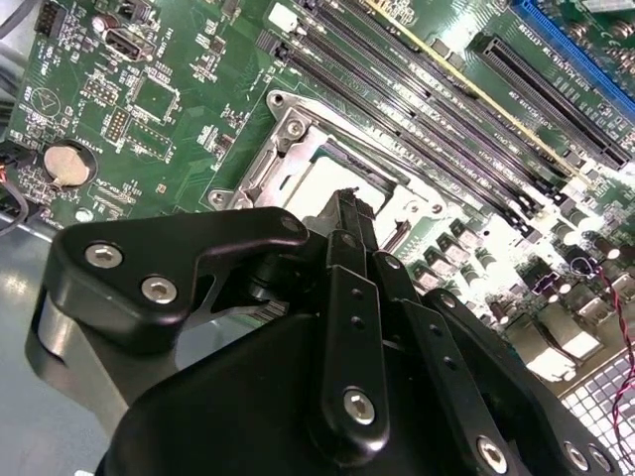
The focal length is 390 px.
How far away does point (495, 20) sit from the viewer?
15.9cm

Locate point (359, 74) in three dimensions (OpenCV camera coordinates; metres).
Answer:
(0.018, -0.068, 0.166)

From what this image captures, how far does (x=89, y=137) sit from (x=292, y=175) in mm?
95

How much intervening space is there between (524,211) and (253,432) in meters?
0.17

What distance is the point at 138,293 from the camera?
0.07m

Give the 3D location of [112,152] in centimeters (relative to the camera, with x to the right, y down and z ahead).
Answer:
(-9.5, -3.9, 18.3)

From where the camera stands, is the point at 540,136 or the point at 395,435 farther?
the point at 540,136

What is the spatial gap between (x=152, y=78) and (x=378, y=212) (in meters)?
0.12

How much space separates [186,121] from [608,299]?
0.24m

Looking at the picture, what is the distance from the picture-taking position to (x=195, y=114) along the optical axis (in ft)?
0.57

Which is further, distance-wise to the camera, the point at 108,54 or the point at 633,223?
the point at 633,223

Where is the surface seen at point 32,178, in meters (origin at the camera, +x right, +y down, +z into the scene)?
(-0.138, -0.027, 0.189)

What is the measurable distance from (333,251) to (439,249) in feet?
0.37

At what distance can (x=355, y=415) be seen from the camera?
0.207 feet

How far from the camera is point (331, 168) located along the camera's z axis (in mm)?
180

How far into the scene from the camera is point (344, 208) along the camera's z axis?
15.1cm

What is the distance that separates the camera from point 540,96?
0.16 meters

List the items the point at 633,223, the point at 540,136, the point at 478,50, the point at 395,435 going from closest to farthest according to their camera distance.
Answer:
the point at 395,435 < the point at 478,50 < the point at 540,136 < the point at 633,223

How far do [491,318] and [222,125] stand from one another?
0.610 feet

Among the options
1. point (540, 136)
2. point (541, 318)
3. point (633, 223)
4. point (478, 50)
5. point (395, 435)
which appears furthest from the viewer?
point (541, 318)

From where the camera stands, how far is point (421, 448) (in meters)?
0.07

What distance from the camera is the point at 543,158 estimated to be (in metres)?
0.18

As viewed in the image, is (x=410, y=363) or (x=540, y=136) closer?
(x=410, y=363)
